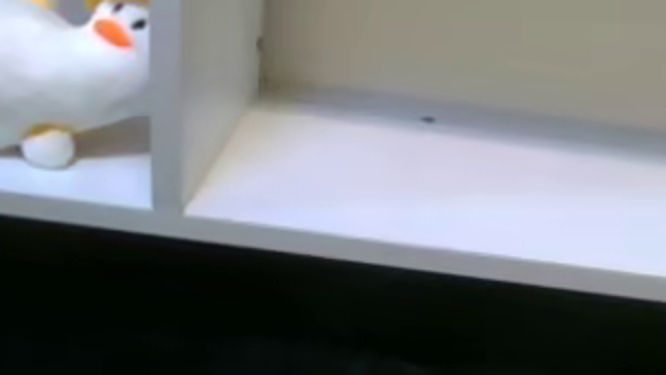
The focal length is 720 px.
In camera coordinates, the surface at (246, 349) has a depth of 37cm.
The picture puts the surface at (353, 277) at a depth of 44cm.
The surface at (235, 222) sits 31cm from the camera.
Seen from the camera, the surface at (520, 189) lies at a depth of 38cm.
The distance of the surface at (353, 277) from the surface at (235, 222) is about 15cm.
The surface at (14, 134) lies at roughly 33cm from the camera.
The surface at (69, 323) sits 38cm from the camera.
